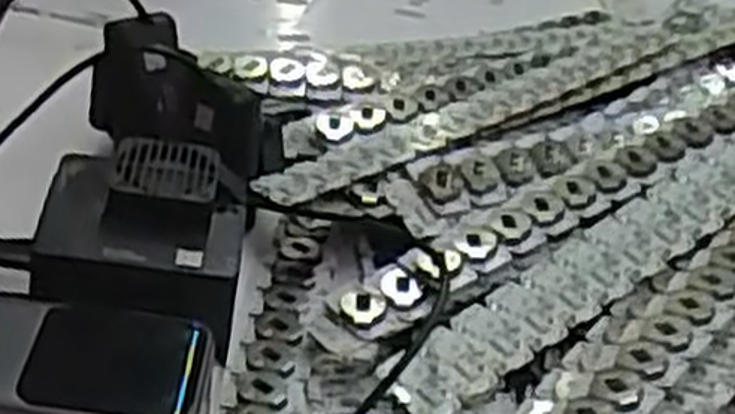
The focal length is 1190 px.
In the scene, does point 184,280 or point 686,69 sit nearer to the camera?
point 184,280

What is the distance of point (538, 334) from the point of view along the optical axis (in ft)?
1.456

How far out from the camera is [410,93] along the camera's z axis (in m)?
0.581

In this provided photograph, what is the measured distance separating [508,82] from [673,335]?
0.192 metres

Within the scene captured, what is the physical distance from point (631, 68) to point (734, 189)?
0.379ft

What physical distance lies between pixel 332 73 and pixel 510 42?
5.97 inches

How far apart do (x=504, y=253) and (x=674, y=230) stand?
0.234 ft

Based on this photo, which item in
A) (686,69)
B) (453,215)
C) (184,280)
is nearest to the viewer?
(184,280)

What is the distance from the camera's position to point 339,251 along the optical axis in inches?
20.19

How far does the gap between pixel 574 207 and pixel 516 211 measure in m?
0.025

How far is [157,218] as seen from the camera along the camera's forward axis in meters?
0.442

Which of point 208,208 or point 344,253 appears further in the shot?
point 344,253

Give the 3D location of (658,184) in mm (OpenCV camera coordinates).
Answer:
(119, -9, 501)

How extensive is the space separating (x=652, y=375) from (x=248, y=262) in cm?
17.5

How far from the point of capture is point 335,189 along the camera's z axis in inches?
19.92

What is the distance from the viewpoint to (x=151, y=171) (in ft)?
1.504

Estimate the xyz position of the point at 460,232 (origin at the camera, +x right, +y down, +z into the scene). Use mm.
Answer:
(37, 10, 473)

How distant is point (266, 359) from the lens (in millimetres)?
445

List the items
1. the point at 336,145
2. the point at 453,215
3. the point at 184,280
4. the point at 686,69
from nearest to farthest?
the point at 184,280 → the point at 453,215 → the point at 336,145 → the point at 686,69

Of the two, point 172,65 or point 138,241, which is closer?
point 138,241

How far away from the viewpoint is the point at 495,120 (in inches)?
22.09

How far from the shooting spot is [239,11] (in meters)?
0.788

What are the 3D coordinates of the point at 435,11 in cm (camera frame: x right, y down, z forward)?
(4.4, -12.8, 78.5)
